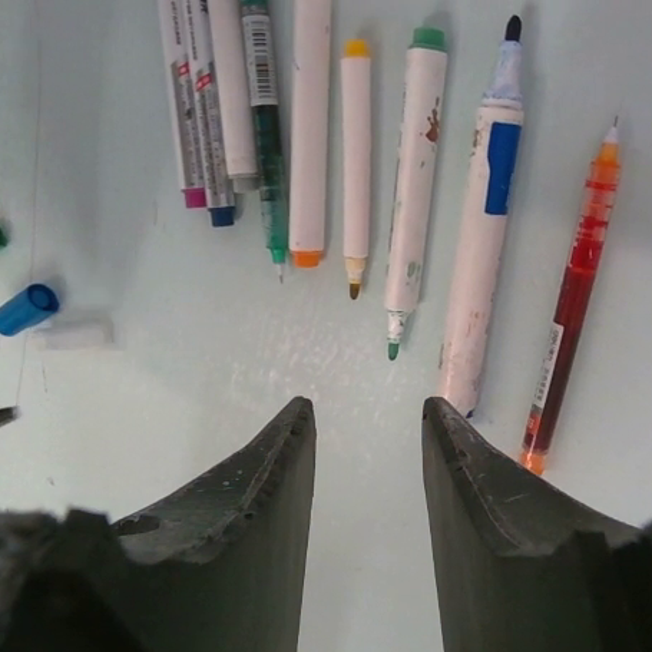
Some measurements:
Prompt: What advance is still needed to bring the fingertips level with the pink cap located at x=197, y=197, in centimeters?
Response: Approx. 11.4 centimeters.

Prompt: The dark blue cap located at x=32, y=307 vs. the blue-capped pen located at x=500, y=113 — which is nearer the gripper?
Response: The blue-capped pen.

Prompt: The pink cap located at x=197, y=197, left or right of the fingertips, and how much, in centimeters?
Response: Left: 6.6 centimeters.

